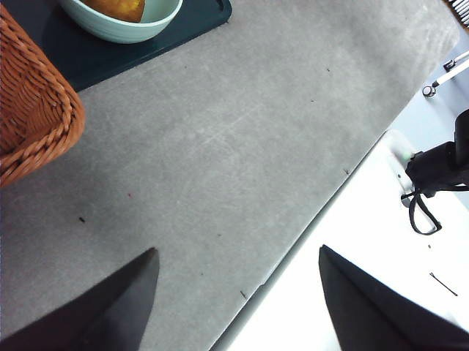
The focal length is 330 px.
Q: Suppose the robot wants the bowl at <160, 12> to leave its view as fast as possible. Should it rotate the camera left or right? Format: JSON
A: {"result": "right"}
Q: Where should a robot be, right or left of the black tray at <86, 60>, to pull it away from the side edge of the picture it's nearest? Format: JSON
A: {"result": "right"}
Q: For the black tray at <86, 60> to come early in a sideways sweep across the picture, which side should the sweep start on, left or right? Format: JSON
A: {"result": "left"}
